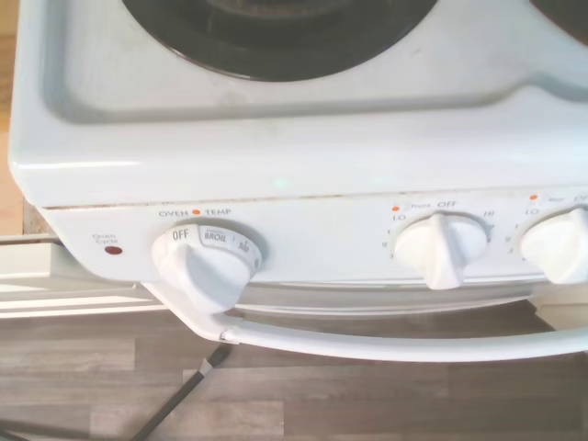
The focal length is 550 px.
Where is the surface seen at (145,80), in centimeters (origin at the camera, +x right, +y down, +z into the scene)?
(-7.8, -7.1, 27.6)

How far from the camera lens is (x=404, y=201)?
0.939 ft

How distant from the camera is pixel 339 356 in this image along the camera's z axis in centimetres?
39.0

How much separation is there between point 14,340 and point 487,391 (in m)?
1.051

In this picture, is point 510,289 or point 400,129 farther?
point 510,289

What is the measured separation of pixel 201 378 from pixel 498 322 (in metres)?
0.646

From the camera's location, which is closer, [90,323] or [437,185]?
[437,185]

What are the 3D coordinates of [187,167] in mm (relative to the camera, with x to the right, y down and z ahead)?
(-54, -27, 262)

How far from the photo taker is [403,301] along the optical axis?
0.391 metres

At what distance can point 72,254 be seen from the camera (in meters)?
0.327

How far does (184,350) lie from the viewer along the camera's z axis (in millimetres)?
1235

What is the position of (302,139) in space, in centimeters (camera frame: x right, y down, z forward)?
(0.0, -4.0, 26.2)

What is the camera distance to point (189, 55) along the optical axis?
27.4 cm

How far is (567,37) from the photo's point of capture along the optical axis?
27.6 cm

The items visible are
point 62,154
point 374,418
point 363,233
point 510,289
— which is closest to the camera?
point 62,154

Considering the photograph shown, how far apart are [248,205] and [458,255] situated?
0.118 meters

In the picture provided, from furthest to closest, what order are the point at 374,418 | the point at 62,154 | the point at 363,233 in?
the point at 374,418 > the point at 363,233 > the point at 62,154

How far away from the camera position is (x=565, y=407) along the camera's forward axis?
1183 millimetres

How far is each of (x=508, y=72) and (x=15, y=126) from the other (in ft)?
0.786

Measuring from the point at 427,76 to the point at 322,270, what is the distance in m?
0.130

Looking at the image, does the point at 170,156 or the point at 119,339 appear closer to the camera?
the point at 170,156

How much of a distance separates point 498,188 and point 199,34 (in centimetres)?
16.8

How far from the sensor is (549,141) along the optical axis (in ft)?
0.856
